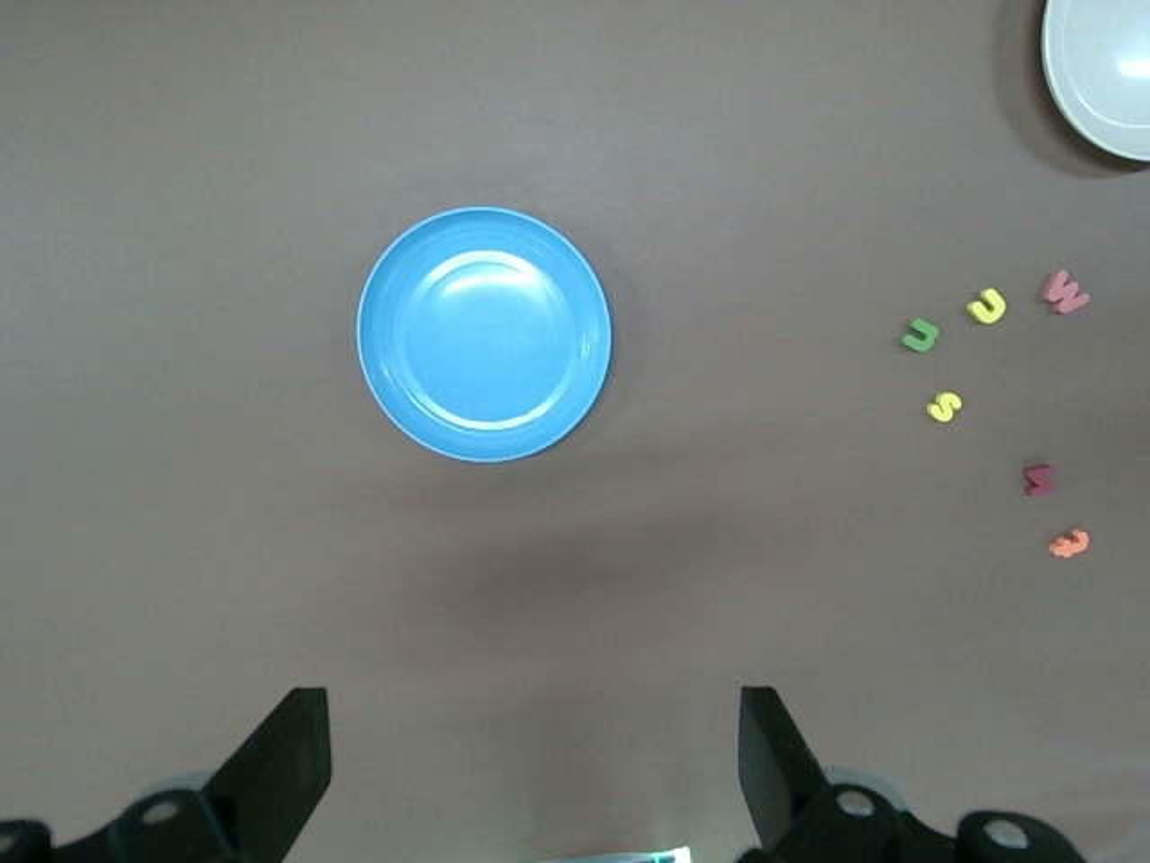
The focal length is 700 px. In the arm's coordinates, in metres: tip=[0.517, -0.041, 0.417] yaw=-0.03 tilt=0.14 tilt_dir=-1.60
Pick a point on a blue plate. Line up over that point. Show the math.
Blue plate: pixel (486, 322)
Spot straight below the gripper: (566, 400)
Gap right in the picture ≈ -0.064 m
Gap up in the picture ≈ 0.062 m
Picture right, in the arm's axes = (cos(yaw), sin(yaw)) = (cos(-0.03), sin(-0.03)) = (1.000, -0.030)
Picture up, in the arm's axes = (-sin(yaw), cos(yaw)) = (0.030, 1.000)
Move = gap right · picture right + gap up · picture up = -0.064 · (1.000, -0.030) + 0.062 · (0.030, 1.000) = (-0.062, 0.064) m
New position = tip + move = (0.517, -0.041) + (-0.062, 0.064) = (0.455, 0.023) m
Length of the move = √((-0.062)² + 0.064²) = 0.089 m
Lined up before the move (within 0.02 m)? 0.089 ≥ 0.02, so no
